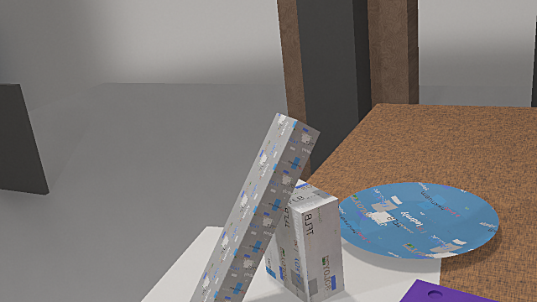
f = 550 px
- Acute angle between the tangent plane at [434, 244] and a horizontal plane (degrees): 0 degrees
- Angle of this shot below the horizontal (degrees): 21 degrees
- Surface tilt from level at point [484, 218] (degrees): 21 degrees
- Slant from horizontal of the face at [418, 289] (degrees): 0 degrees
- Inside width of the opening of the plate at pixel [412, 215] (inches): 9 in
